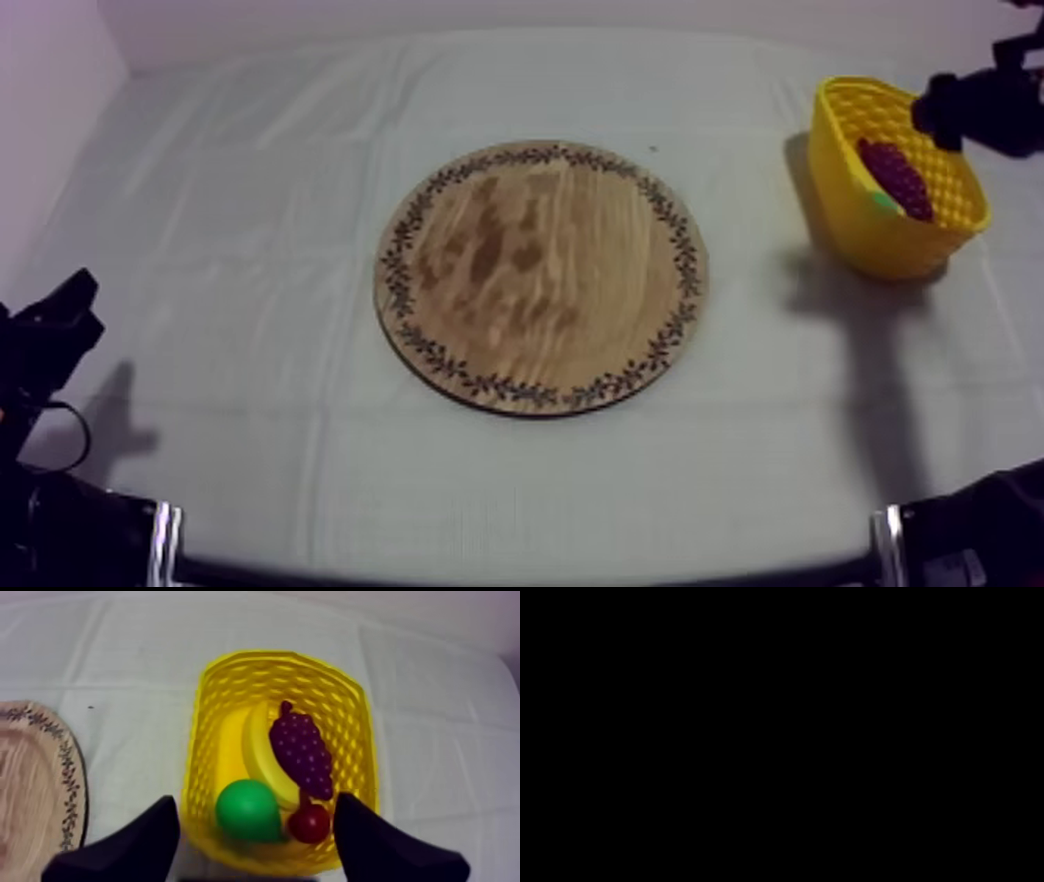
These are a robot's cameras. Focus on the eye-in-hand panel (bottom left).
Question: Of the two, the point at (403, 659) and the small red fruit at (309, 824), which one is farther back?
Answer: point at (403, 659)

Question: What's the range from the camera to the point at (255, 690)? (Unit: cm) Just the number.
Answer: 36.5

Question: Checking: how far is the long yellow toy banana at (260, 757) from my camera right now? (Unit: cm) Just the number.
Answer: 33.6

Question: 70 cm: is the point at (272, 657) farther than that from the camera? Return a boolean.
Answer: False

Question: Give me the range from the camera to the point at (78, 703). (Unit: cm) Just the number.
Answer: 35.7

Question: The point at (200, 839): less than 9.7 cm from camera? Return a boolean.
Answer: False

